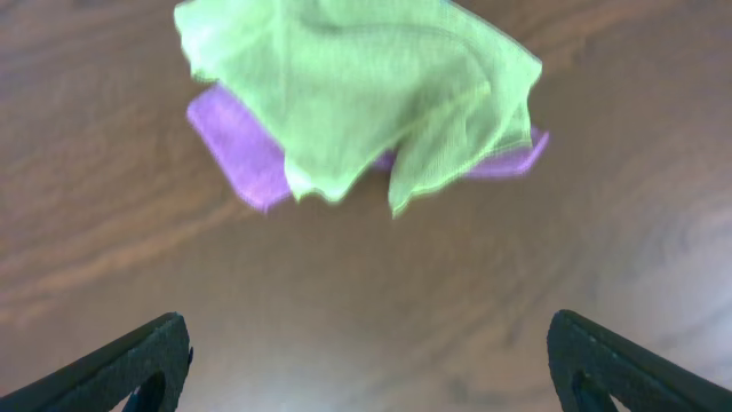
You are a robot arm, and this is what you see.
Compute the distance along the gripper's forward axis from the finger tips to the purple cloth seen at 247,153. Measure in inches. Something like 7.9 in.
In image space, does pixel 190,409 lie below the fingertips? Yes.
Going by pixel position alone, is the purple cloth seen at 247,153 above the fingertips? Yes.
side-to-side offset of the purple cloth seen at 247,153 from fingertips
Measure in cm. It's 8.9 cm left.
